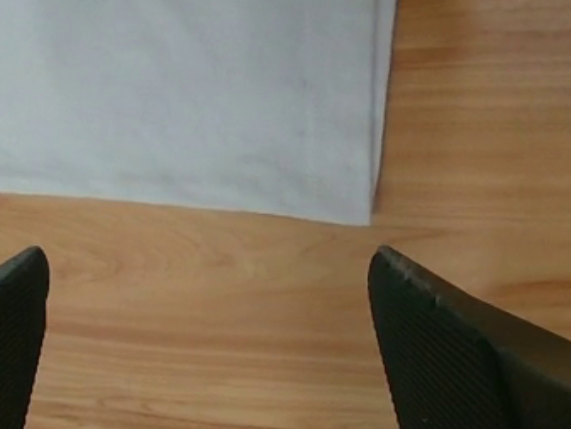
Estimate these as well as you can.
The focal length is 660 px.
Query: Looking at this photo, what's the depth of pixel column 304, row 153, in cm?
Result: Roughly 22 cm from the viewpoint.
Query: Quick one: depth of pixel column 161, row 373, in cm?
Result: Estimated at 31 cm.
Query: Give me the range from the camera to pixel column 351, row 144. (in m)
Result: 0.22 m from the camera.
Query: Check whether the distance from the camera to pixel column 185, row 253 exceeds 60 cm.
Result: no
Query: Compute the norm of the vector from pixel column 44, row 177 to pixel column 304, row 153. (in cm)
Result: Best guess: 10 cm.
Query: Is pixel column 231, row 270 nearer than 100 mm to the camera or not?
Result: no
